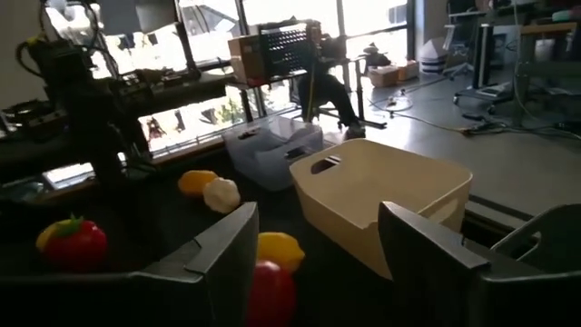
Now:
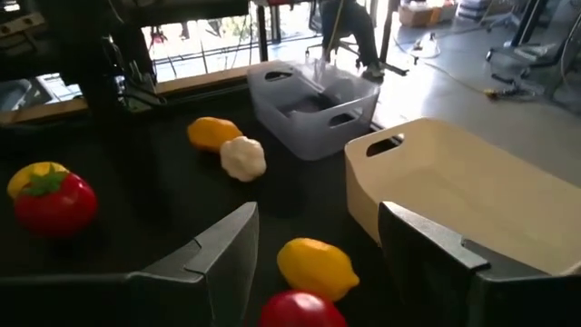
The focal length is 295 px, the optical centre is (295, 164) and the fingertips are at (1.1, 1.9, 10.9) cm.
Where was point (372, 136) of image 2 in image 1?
[311, 158]
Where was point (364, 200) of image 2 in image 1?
[314, 205]
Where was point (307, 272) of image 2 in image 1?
[267, 253]
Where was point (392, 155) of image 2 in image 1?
[334, 172]
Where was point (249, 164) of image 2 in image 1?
[226, 197]
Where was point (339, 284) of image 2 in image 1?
[289, 257]
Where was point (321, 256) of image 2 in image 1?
[276, 239]
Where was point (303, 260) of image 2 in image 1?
[265, 245]
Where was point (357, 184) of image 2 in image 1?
[305, 195]
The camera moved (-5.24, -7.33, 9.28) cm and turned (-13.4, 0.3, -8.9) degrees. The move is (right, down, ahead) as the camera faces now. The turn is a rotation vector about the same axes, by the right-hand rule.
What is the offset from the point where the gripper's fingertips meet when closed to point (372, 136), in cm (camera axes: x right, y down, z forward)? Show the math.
Same point in image 1: (311, 158)
Lens distortion: small
With the camera's turn undone = (311, 158) rotated by (13.4, -0.3, 8.9) degrees = (316, 90)
Parallax in x = 316 − 372 = -56 px
Pixels from centre = 316 − 295 = 21 px
Depth = (focal length × move right − pixels from centre × move ahead) ÷ parallax = (295 × (-5.24) − 21 × 9.28) ÷ (-56) = (-1545.8 − 194.88) ÷ (-56) = -1740.68 ÷ (-56) = 31.1 cm
Right of the camera = (x − centre x) × depth ÷ focal length = (372 − 295) × 31.1 ÷ 295 = 8.1 cm
Down from the camera = (y − centre y) × depth ÷ focal length = (136 − 164) × 31.1 ÷ 295 = -3.0 cm
Offset = (right, down, depth) − fingertips = (8.1, -3.0, 31.1) − (1.1, 1.9, 10.9) = (7.0, -4.9, 20.2) cm
Between the fingers? no
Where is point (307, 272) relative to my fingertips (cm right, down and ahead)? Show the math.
Same point in image 1: (267, 253)
Lens distortion: small
With the camera's turn undone = (267, 253) rotated by (13.4, -0.3, 8.9) degrees = (259, 177)
Parallax in y = 177 − 272 = -95 px
Pixels from centre = 177 − 164 = 13 px
Depth = (focal length × move down − pixels from centre × move ahead) ÷ parallax = (295 × (-7.33) − 13 × 9.28) ÷ (-95) = (-2162.35 − 120.64) ÷ (-95) = -2282.99 ÷ (-95) = 24.0 cm
Right of the camera = (x − centre x) × depth ÷ focal length = (307 − 295) × 24.0 ÷ 295 = 1.0 cm
Down from the camera = (y − centre y) × depth ÷ focal length = (272 − 164) × 24.0 ÷ 295 = 8.8 cm
Offset = (right, down, depth) − fingertips = (1.0, 8.8, 24.0) − (1.1, 1.9, 10.9) = (-0.1, 6.9, 13.1) cm
Between the fingers? no
